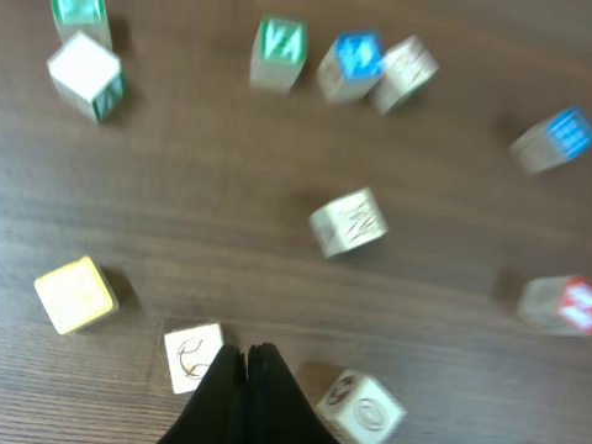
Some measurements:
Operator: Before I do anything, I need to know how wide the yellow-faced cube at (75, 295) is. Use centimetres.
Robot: The yellow-faced cube at (75, 295): about 3.1 cm.
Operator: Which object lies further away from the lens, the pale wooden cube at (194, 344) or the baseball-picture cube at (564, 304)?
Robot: The baseball-picture cube sits farther back.
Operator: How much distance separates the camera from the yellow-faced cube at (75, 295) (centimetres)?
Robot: Close to 20.3 cm.
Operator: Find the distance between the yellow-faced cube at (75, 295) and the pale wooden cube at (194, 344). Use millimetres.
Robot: 66 mm or so.
